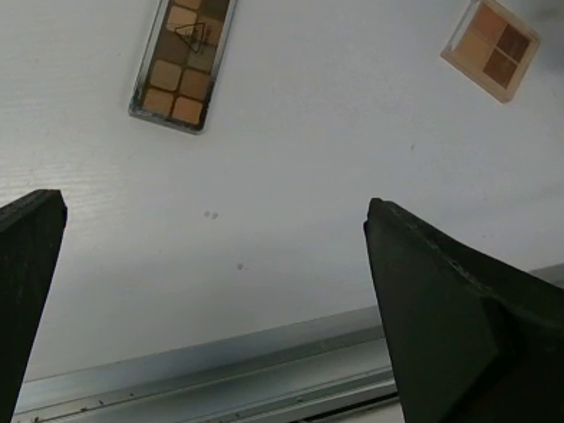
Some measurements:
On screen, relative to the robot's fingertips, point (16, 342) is lower.
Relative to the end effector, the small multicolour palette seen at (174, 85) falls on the left.
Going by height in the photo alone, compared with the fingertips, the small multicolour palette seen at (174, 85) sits higher.
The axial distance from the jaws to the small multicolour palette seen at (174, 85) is 19.3 cm.
